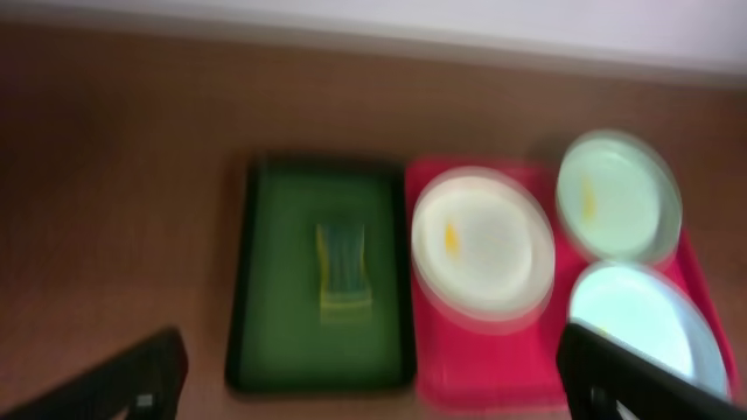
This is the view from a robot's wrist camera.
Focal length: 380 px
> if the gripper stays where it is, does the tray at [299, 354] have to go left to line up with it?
Nope
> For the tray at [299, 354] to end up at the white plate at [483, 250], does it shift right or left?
Right
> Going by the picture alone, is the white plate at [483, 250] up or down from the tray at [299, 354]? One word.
Up
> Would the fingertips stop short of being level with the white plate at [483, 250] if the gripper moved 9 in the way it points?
Yep
